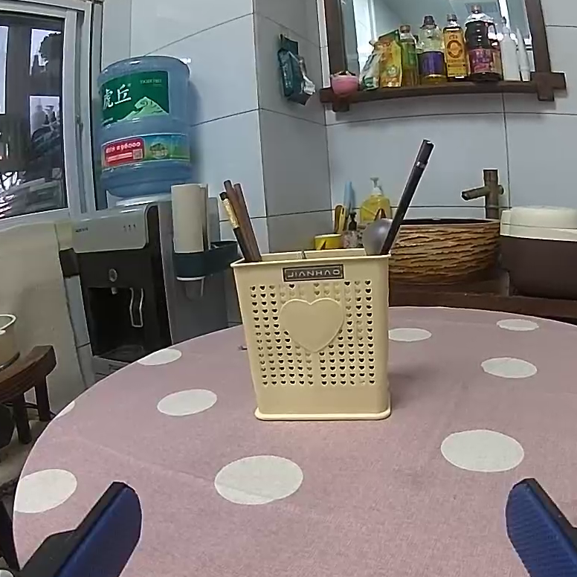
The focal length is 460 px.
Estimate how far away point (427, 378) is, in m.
0.519
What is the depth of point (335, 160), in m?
1.439
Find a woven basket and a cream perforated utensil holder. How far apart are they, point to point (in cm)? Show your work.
Woven basket: pixel (442, 247), depth ≈ 98.2 cm
Cream perforated utensil holder: pixel (319, 336), depth ≈ 41.1 cm
Difference across the image ≈ 35.0 cm
Depth difference = 98.2 - 41.1 = 57.1 cm
Distance = sqrt(difference across the image^2 + depth difference^2) = sqrt(35.0^2 + 57.1^2) = 67.0 cm
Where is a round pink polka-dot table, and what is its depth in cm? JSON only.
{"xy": [397, 470], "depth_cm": 34.7}
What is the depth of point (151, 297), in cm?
106.4
